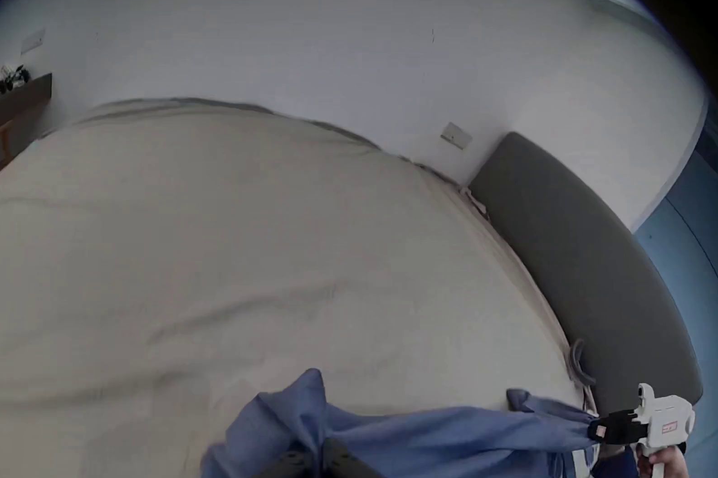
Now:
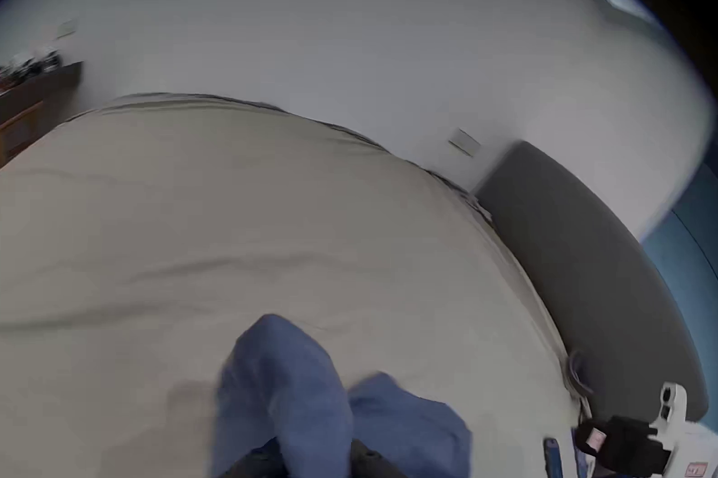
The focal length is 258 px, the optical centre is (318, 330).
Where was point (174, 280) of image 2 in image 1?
[206, 335]
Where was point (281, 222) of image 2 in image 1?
[301, 248]
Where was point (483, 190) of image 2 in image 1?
[475, 181]
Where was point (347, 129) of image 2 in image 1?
[336, 127]
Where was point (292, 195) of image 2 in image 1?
[304, 213]
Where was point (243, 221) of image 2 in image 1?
[263, 252]
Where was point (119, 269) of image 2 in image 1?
[138, 327]
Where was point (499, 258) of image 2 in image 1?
[498, 254]
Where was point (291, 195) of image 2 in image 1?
[303, 213]
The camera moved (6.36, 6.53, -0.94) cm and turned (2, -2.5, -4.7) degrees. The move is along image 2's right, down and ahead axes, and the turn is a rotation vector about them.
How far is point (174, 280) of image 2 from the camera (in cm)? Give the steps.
Same point in image 1: (206, 335)
Lens distortion: too large to triangulate
Depth ≈ 27.6 cm
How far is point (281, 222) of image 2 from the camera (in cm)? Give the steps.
Same point in image 1: (301, 248)
Lens distortion: too large to triangulate
Depth ≈ 40.5 cm
